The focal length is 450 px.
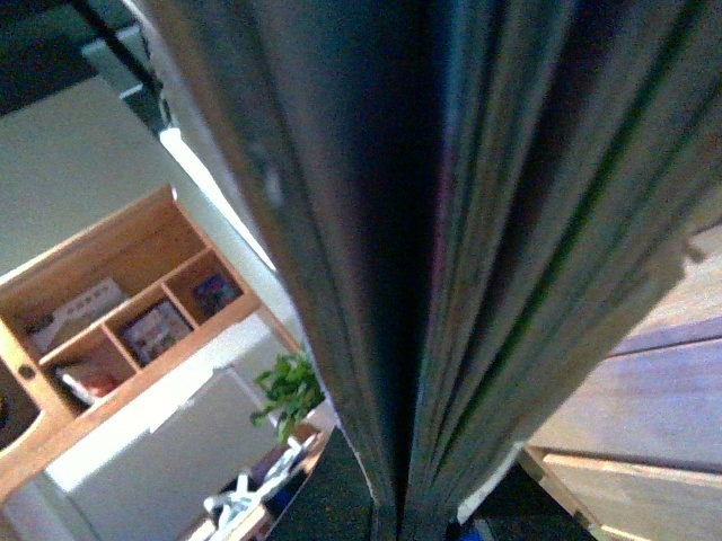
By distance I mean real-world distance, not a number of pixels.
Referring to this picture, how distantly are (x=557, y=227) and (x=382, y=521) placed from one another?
52 millimetres

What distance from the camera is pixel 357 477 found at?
0.218ft

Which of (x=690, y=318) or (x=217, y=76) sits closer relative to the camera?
(x=217, y=76)

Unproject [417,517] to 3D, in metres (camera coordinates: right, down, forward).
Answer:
(0.009, 0.040, 0.073)

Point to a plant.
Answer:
(288, 389)

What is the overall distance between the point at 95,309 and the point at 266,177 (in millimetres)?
1837

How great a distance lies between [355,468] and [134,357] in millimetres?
1696

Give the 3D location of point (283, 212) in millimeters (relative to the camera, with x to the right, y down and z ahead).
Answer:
(-10, -8, 60)

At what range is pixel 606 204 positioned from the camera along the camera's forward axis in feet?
0.198

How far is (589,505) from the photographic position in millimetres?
673

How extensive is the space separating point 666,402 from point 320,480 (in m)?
0.474

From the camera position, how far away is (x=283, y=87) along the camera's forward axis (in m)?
0.056

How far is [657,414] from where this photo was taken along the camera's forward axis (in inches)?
17.41

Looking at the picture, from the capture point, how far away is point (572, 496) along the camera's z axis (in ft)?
2.271

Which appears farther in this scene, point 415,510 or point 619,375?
point 619,375

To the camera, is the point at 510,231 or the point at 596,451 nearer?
the point at 510,231

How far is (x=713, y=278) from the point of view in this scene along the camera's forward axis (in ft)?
1.256

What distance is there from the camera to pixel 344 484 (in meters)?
0.065

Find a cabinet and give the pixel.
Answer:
(103, 306)
